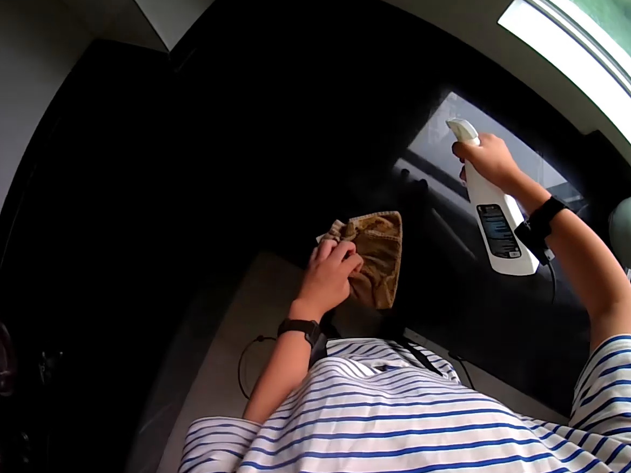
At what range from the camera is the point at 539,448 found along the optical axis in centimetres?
17.2

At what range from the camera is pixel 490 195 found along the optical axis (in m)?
0.444

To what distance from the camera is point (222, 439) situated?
26.8cm

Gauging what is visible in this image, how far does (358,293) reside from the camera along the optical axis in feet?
1.922

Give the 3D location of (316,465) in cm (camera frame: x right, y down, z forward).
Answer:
(0.0, 15.7, 19.0)

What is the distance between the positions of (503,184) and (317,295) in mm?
333

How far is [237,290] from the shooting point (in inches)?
47.81

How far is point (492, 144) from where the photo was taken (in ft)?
1.344

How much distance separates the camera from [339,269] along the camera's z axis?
547 millimetres

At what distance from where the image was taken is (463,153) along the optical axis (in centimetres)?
43.6

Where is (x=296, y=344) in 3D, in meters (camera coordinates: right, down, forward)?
(-0.029, 0.156, 0.462)

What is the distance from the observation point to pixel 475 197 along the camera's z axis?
0.469 metres

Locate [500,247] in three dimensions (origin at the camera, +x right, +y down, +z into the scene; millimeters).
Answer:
(297, 9, 480)
